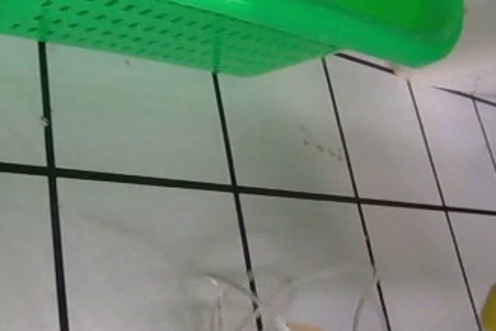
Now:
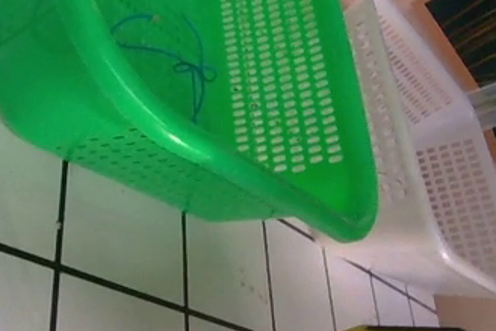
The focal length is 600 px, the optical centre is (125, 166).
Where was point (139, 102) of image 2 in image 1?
out of view
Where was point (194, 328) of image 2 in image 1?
[250, 209]
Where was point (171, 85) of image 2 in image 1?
out of view
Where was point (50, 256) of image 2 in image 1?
[40, 161]
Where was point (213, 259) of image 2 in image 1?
[264, 121]
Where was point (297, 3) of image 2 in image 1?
out of view
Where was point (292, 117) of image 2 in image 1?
out of view
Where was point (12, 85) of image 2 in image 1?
out of view
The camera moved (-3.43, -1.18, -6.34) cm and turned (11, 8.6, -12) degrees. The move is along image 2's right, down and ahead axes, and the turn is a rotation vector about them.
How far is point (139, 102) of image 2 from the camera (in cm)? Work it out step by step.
Match in image 1: out of view, so can't triangulate
Depth ≈ 20.8 cm
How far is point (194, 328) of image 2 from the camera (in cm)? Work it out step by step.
Match in image 1: (250, 209)
Lens distortion: small
With the camera's turn undone = (250, 209) rotated by (-11, -8.6, 12) degrees = (137, 342)
Disparity in x = 137 − 194 = -57 px
Pixels from centre = 137 − 125 = 12 px
Depth = (focal length × move right − pixels from centre × move ahead) / disparity = (600 × (-3.43) − 12 × (-6.34)) / (-57) = (-2058 − (-76.08)) / (-57) = -1981.92 / (-57) = 34.8 cm
